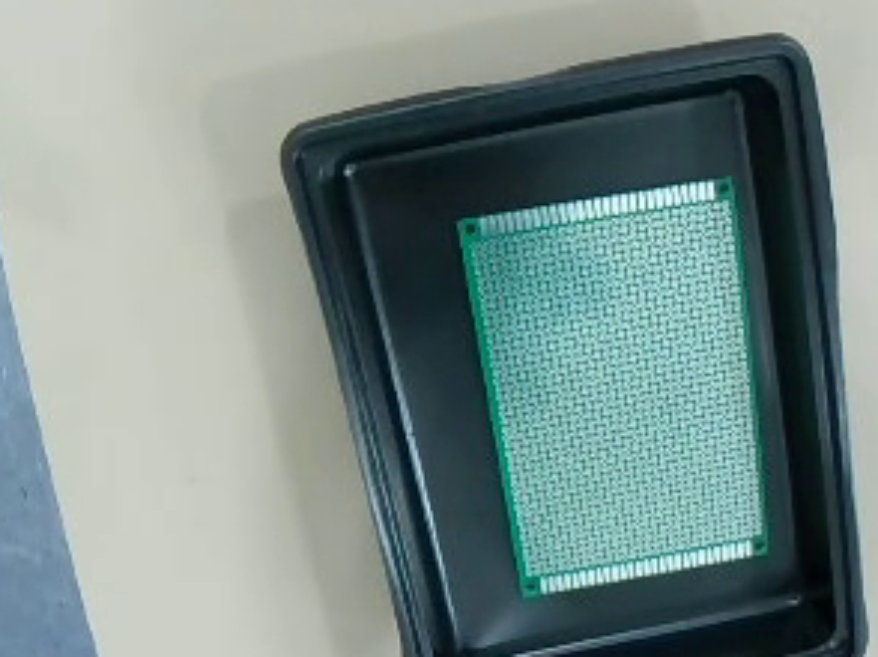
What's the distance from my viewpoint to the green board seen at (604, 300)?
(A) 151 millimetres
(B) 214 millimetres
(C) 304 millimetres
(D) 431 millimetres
C
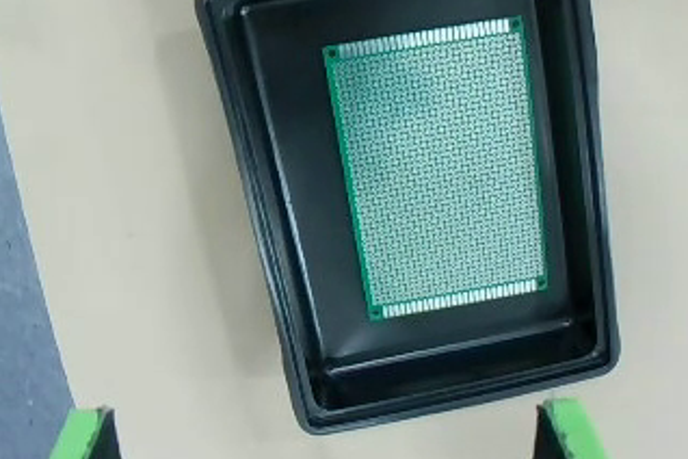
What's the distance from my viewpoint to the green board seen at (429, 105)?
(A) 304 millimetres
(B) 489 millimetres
A
